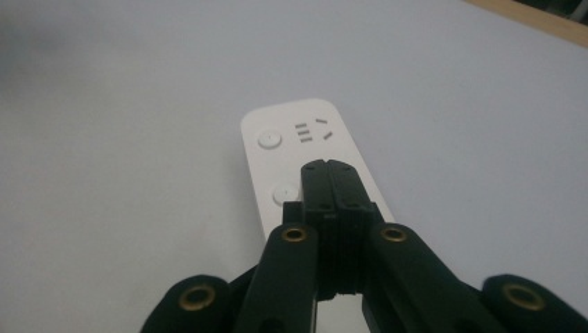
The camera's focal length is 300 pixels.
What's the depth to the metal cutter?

Not found.

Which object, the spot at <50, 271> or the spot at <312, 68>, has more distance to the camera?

The spot at <312, 68>.

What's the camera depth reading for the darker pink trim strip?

Not found.

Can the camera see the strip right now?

Yes.

